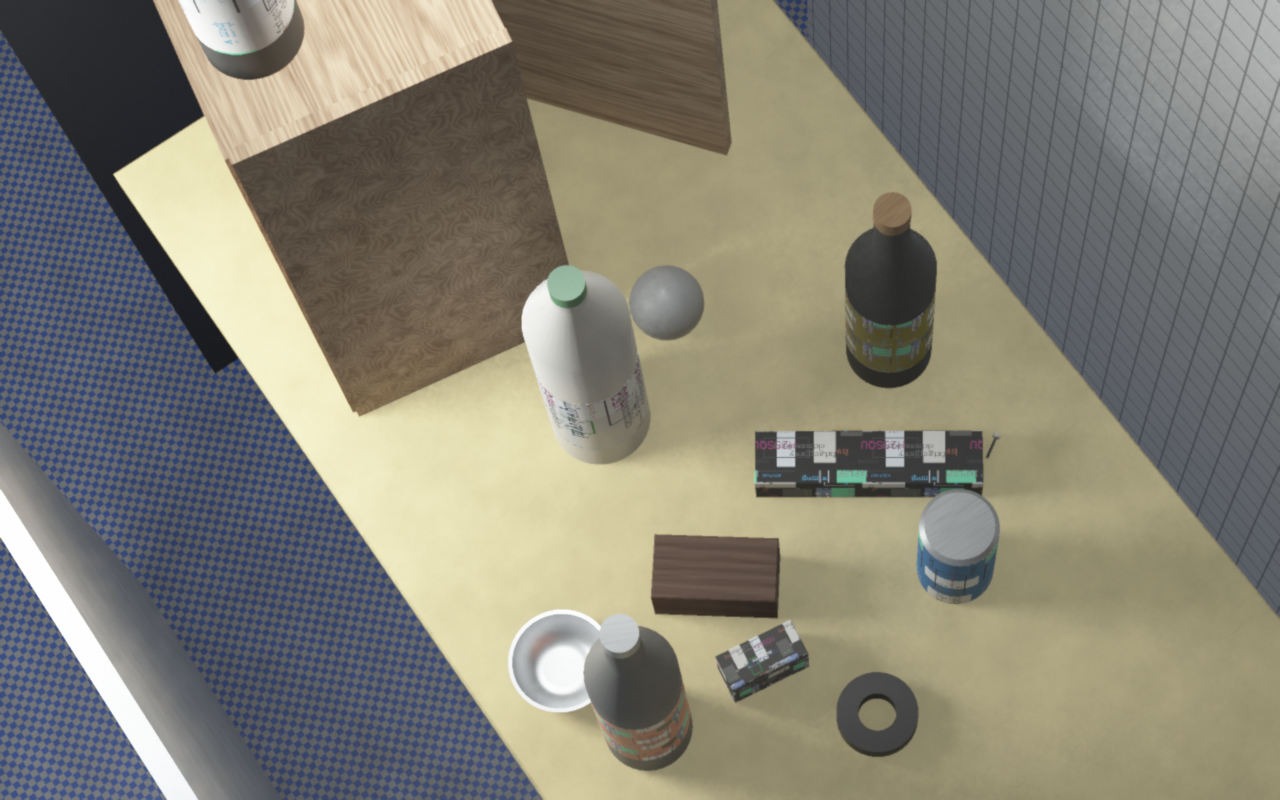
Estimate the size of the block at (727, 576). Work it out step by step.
Physical size: about 10.7 cm
Endpoints: (652, 574), (779, 578)
Size in pixels = sqrt((779 - 652)^2 + (578 - 574)^2) = 127 px
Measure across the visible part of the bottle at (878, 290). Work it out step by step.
Physical size: about 7.4 cm
Endpoints: (845, 290), (935, 290)
Size in pixels = 935 - 845 = 90 px
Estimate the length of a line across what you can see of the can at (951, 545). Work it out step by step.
Physical size: about 6.3 cm
Endpoints: (918, 543), (996, 549)
Size in pixels = sqrt((996 - 918)^2 + (549 - 543)^2) = 78 px
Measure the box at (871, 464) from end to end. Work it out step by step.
Physical size: about 19.4 cm
Endpoints: (755, 464), (982, 464)
Size in pixels = 982 - 755 = 227 px
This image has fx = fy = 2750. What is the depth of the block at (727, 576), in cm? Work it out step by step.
Depth = focal length * physical size / size in pixels = 2750 * 10.7 / 127 = 231.7 cm
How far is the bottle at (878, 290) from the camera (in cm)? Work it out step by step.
Depth = focal length * physical size / size in pixels = 2750 * 7.4 / 90 = 226.1 cm
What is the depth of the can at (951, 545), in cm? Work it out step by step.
Depth = focal length * physical size / size in pixels = 2750 * 6.3 / 78 = 222.1 cm
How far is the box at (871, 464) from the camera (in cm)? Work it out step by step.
Depth = focal length * physical size / size in pixels = 2750 * 19.4 / 227 = 235.0 cm
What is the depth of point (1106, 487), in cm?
237.8
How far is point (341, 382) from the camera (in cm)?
238.6
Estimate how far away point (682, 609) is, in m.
2.349
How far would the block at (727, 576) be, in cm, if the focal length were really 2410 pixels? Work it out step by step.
Depth = focal length * physical size / size in pixels = 2410 * 10.7 / 127 = 203.0 cm
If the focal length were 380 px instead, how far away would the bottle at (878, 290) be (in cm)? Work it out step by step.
Depth = focal length * physical size / size in pixels = 380 * 7.4 / 90 = 31.2 cm
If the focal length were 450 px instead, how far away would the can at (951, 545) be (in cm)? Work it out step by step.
Depth = focal length * physical size / size in pixels = 450 * 6.3 / 78 = 36.3 cm
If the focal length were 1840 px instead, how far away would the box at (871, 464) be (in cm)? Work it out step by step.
Depth = focal length * physical size / size in pixels = 1840 * 19.4 / 227 = 157.3 cm
